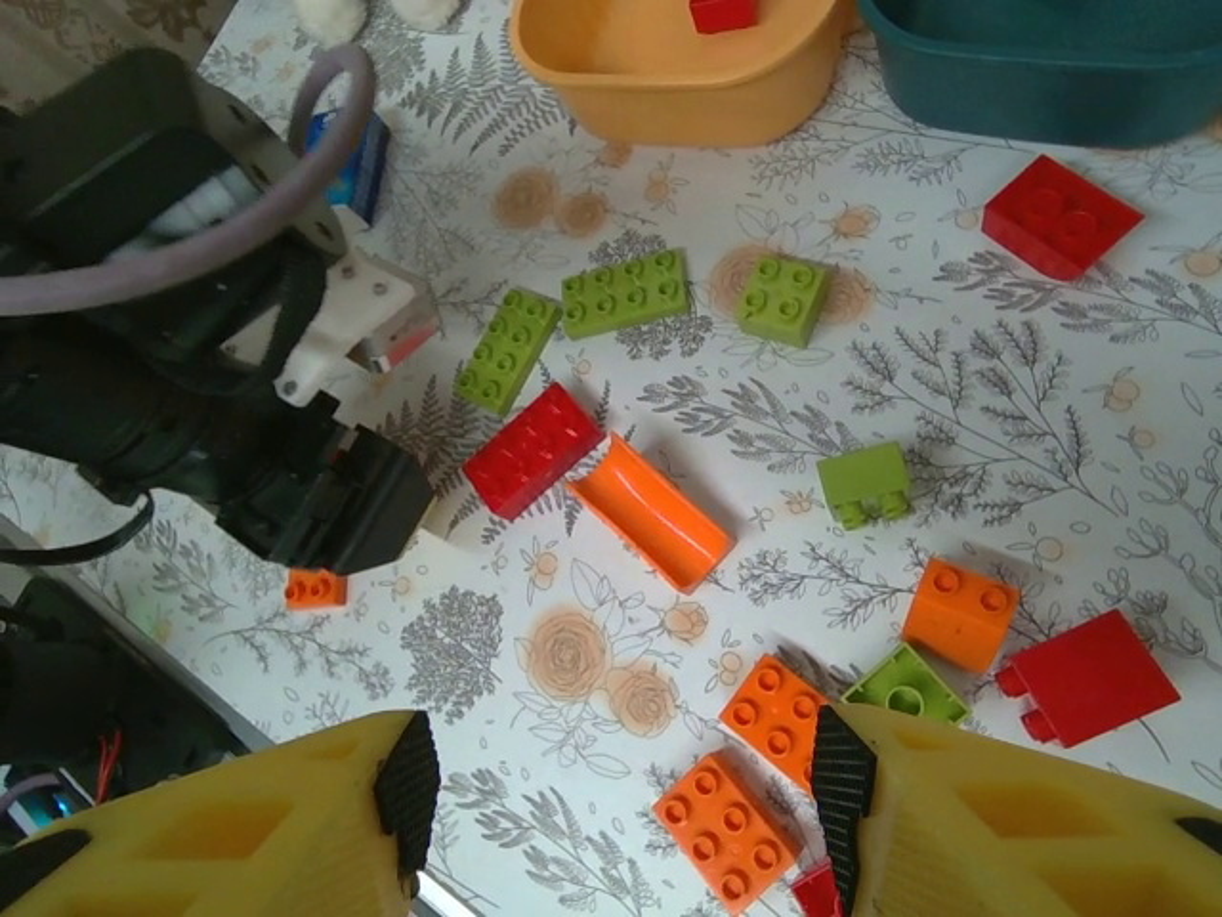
Depth-wise, of the green lego at (x=902, y=682) and the green brick at (x=510, y=344), the nearer is the green lego.
